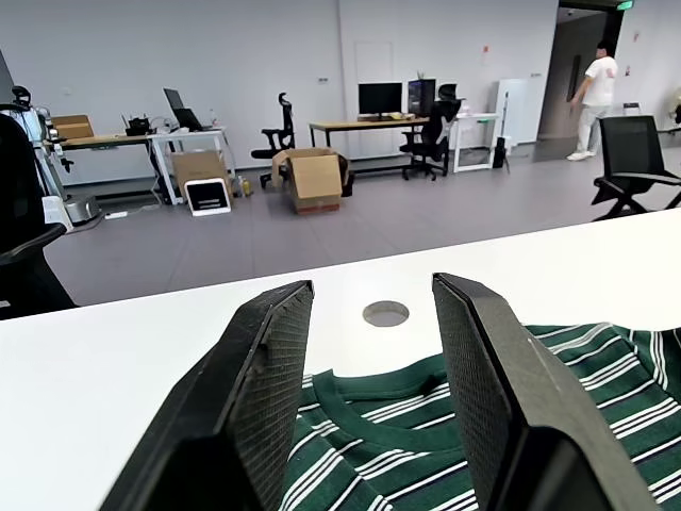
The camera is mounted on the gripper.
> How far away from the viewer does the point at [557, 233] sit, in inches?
21.7 in
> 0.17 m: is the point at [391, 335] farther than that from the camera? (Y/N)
Y
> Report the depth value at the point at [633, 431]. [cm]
22.9 cm
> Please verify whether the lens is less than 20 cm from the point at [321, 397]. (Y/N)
N
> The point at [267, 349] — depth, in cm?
6.5 cm
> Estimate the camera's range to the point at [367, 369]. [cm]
30.4 cm
